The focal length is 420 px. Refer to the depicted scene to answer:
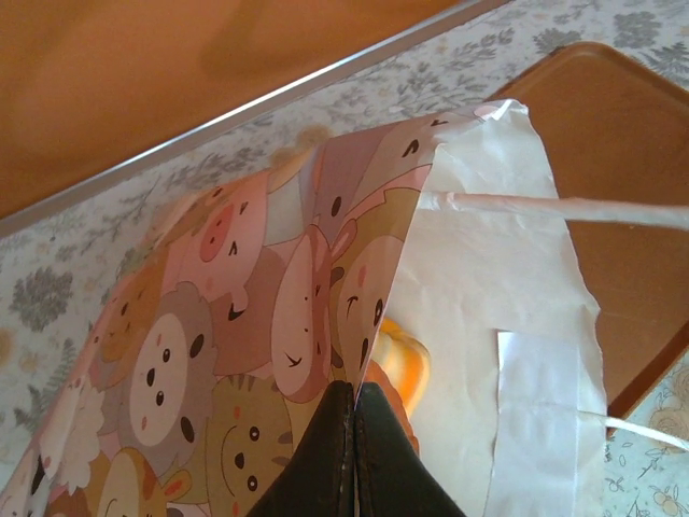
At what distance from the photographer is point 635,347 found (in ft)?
1.086

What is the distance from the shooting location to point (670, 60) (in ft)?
1.508

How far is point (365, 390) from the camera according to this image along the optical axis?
85 mm

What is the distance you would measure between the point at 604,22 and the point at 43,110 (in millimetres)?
613

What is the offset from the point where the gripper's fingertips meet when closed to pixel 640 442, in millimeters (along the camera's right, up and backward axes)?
(216, -103, -210)

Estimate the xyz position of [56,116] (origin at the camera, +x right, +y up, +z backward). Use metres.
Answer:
(-0.275, 0.134, -0.395)

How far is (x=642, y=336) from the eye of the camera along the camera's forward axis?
0.334 metres

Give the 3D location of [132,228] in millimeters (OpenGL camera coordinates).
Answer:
(-208, 28, -410)

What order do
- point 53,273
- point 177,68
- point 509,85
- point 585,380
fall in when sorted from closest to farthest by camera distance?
point 585,380 < point 53,273 < point 177,68 < point 509,85

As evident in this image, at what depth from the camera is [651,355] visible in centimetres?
32.8

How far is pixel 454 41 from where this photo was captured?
19.40 inches

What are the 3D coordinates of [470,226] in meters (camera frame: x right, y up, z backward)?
(0.057, 0.014, -0.189)

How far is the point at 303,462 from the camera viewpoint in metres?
0.061

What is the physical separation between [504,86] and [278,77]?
0.256 metres

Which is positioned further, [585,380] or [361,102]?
[361,102]

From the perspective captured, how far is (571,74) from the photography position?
0.455 meters

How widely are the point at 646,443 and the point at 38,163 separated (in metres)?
0.593

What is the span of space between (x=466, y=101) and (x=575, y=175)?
0.137m

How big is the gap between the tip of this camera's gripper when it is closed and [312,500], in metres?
0.044

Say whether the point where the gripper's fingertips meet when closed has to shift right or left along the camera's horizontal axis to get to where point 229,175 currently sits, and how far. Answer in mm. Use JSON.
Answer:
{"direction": "left", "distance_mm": 120}

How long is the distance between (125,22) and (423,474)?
1.434ft

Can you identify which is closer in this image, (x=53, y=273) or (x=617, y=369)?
(x=617, y=369)

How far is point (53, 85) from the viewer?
1.225 ft

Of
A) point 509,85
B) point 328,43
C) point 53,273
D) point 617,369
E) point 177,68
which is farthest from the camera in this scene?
point 328,43

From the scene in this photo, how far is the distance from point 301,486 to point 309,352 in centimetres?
6.1

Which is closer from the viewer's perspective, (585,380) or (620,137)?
(585,380)

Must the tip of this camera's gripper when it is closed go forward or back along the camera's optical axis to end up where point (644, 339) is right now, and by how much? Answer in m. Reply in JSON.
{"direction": "forward", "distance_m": 0.238}
